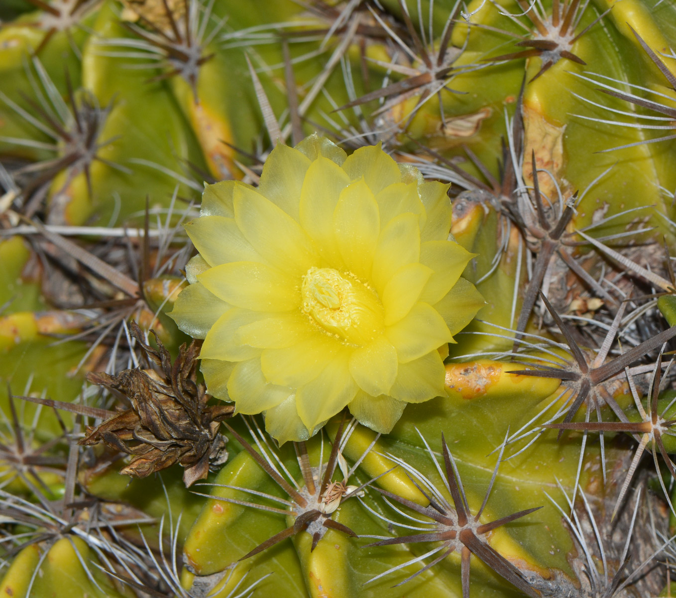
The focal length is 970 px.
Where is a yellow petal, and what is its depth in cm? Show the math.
Position in the image: (322, 204)
Edges: (323, 157), (324, 257)
Size in pixels = √((324 − 323)² + (257 − 157)²) = 100 px
Actual size ≈ 1.6 cm
Depth = focal length × actual size / size in pixels = 970 × 1.6 / 100 = 15.5 cm
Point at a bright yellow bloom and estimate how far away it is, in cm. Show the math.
Position in the image: (326, 289)
Edges: (220, 397), (426, 184)
Size in pixels = √((426 − 220)² + (397 − 184)²) = 296 px
Actual size ≈ 4.7 cm
Depth = focal length × actual size / size in pixels = 970 × 4.7 / 296 = 15.4 cm
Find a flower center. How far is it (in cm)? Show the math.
Position in the image: (342, 305)
Edges: (303, 276), (379, 332)
Size in pixels = √((379 − 303)² + (332 − 276)²) = 94 px
Actual size ≈ 1.5 cm
Depth = focal length × actual size / size in pixels = 970 × 1.5 / 94 = 15.5 cm
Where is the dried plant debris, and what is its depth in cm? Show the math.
Position in the image: (164, 415)
Edges: (131, 323), (201, 479)
Size in pixels = √((201 − 131)² + (479 − 323)²) = 171 px
Actual size ≈ 2.8 cm
Depth = focal length × actual size / size in pixels = 970 × 2.8 / 171 = 15.9 cm
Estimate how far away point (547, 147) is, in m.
0.170
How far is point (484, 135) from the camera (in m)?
0.181
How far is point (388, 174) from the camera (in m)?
0.151
